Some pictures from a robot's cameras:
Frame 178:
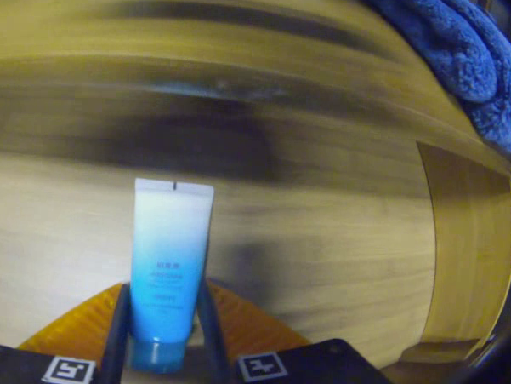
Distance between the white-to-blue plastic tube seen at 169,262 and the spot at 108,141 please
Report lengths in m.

0.11

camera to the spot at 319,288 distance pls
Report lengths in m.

0.18

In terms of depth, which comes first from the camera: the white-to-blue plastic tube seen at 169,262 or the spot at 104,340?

spot at 104,340

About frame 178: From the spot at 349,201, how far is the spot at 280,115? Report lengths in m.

0.09

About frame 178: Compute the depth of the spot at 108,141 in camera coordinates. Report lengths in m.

0.17

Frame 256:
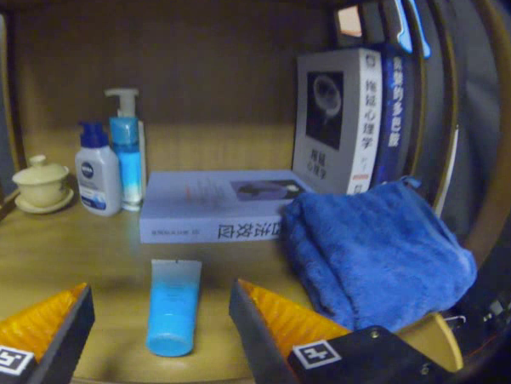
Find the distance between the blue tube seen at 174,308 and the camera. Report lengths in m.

0.17

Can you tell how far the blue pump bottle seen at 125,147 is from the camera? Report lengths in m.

0.31

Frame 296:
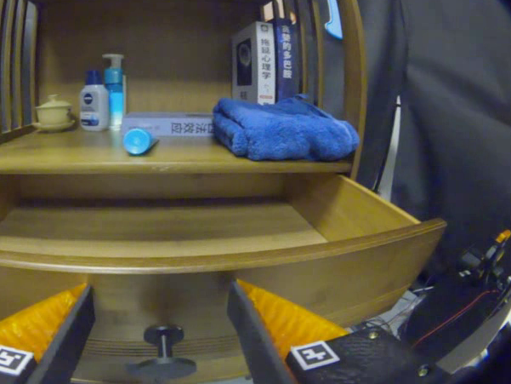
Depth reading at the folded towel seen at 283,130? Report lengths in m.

0.31

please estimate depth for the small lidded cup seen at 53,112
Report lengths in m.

0.40

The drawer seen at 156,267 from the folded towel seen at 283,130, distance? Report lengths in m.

0.24

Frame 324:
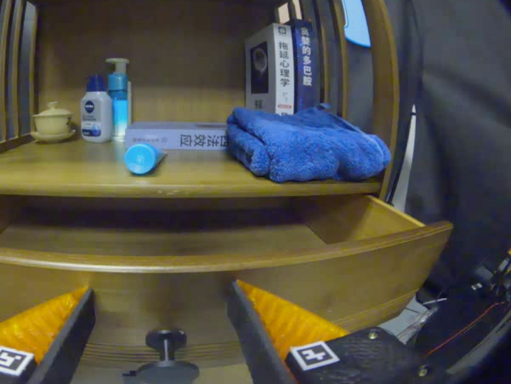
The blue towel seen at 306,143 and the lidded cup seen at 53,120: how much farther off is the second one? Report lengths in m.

0.10

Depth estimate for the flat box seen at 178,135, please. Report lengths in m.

0.40

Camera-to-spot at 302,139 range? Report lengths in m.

0.27

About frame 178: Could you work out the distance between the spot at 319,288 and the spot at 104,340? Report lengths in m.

0.14

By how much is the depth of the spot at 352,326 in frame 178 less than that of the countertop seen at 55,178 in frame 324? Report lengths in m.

0.04

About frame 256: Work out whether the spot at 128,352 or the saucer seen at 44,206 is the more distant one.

saucer seen at 44,206

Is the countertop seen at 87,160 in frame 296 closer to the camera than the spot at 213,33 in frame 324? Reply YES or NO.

YES.

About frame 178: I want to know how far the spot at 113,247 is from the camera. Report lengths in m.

0.15

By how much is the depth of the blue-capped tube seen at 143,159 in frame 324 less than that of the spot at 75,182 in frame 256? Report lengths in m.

0.12

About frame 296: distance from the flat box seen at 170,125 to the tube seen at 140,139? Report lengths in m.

0.16

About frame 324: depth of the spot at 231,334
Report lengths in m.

0.16

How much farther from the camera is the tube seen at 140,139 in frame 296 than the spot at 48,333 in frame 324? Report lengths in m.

0.21

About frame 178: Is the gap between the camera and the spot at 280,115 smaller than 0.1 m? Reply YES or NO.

NO.

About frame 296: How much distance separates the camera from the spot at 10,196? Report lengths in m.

0.31

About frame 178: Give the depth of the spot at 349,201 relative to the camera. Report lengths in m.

0.21

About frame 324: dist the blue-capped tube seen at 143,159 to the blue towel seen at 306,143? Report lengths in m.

0.16

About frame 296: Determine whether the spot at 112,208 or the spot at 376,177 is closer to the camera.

spot at 112,208

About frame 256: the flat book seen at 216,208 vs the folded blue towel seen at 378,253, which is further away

flat book

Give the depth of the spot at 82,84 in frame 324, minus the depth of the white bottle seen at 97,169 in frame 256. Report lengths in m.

0.16

